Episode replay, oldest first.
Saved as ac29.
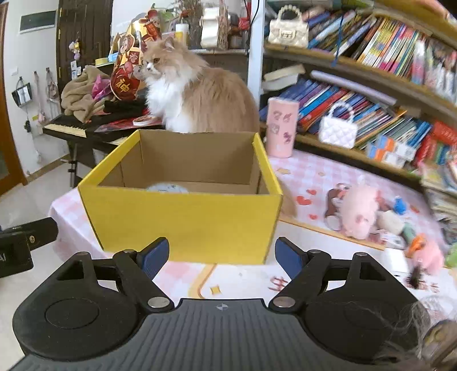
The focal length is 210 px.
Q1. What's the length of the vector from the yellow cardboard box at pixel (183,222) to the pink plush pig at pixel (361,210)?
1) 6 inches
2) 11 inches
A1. 2)

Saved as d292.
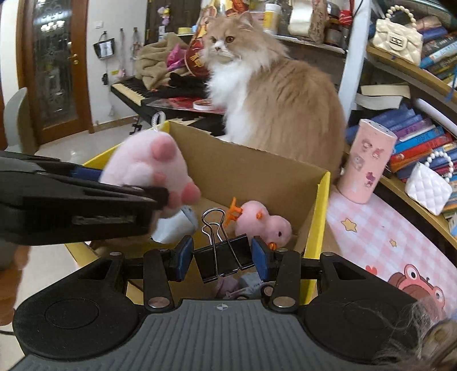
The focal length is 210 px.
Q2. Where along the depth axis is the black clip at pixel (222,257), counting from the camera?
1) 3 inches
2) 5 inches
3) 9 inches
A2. 2)

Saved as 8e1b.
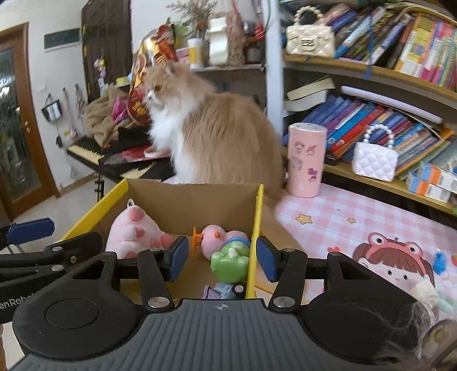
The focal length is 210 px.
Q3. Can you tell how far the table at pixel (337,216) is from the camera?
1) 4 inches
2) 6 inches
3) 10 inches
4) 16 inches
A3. 4)

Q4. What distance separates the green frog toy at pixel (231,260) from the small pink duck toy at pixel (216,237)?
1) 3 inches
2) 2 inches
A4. 1)

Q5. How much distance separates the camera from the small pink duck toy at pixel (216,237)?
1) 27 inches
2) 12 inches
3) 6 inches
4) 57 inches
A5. 2)

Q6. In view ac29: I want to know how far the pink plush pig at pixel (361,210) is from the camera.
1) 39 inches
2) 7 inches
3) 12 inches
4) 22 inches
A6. 3)

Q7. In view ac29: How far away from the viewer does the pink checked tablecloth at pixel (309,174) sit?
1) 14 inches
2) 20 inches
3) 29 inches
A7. 2)

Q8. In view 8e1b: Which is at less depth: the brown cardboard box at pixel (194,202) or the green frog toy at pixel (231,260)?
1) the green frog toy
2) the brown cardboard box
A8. 1)

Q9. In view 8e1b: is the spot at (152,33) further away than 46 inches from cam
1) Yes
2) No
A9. 2)

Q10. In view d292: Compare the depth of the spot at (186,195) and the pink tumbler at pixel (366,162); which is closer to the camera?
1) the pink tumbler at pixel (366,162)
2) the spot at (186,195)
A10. 2)

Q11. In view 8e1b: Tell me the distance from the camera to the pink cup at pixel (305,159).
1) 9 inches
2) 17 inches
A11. 2)

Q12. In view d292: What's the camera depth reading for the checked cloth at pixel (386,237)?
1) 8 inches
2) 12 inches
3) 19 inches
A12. 2)

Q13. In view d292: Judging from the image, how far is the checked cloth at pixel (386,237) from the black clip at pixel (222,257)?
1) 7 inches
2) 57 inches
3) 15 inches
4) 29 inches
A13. 3)

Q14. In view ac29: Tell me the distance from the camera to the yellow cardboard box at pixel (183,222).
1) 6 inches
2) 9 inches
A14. 2)

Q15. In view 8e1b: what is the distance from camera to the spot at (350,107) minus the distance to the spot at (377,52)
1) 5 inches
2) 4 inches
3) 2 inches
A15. 1)

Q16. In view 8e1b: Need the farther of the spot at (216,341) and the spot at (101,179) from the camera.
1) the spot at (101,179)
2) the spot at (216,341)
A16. 1)

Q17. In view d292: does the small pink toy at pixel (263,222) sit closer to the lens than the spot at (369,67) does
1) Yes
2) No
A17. 1)

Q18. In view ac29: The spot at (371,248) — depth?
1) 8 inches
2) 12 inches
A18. 2)

